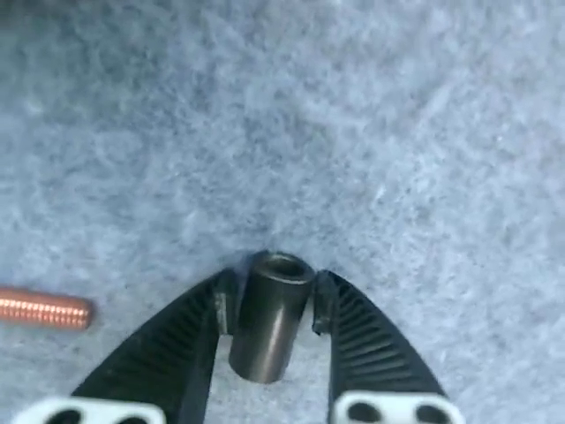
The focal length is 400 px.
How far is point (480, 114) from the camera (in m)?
0.109
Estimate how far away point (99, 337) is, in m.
0.126
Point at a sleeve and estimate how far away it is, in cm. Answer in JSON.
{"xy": [267, 329], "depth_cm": 11.3}
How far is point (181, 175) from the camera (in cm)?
11.1
